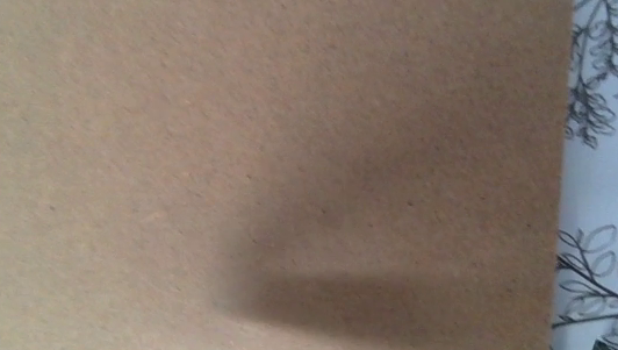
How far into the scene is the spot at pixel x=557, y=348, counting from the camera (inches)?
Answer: 4 inches
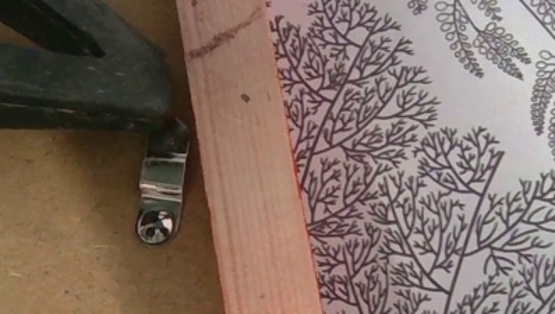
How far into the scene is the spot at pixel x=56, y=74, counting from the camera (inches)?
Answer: 4 inches
